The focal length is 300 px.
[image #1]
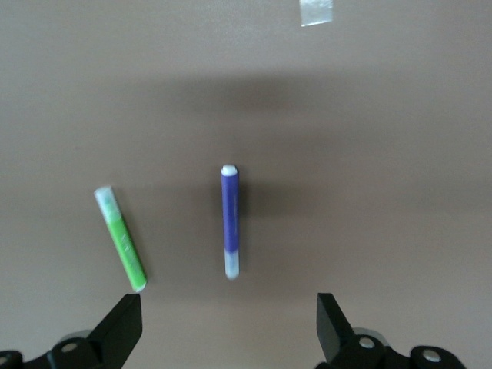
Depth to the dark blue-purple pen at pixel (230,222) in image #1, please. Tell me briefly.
30.6 cm, roughly.
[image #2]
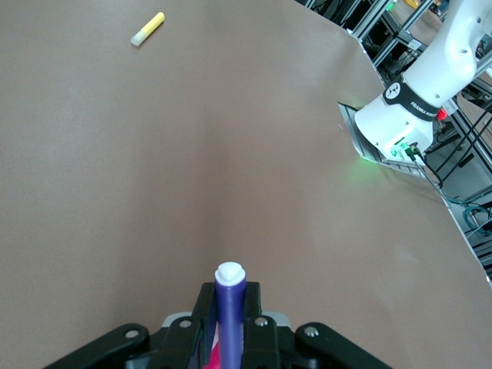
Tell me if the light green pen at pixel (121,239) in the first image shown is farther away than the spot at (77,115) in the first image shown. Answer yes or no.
yes
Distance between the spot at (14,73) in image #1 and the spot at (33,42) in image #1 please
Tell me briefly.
About 3.5 cm.
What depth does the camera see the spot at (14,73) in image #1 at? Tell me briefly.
Around 26.0 cm.
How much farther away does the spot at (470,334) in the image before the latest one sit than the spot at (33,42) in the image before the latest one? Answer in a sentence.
That's about 12.2 cm.
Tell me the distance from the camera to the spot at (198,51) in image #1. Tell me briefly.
Around 24.6 cm.
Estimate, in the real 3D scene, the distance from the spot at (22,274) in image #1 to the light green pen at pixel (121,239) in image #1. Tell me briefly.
Looks like 15.5 cm.
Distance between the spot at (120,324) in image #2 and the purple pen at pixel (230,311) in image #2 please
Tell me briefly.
Around 18.4 cm.
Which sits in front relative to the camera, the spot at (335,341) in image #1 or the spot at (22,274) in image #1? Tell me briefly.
Closer: the spot at (335,341) in image #1
